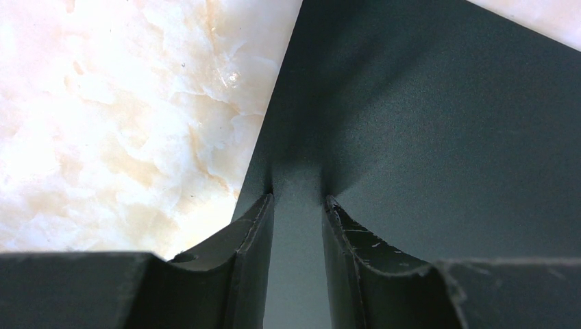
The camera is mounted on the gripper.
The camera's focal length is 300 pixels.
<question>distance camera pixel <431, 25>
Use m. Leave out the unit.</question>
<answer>0.11</answer>
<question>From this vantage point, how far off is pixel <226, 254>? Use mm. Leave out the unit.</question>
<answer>76</answer>
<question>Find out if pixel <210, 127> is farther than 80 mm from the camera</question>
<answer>Yep</answer>
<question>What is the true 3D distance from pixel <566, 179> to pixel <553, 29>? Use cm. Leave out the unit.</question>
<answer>8</answer>
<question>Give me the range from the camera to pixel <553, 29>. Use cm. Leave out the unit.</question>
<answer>11</answer>
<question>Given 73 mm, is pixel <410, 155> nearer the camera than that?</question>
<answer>Nope</answer>
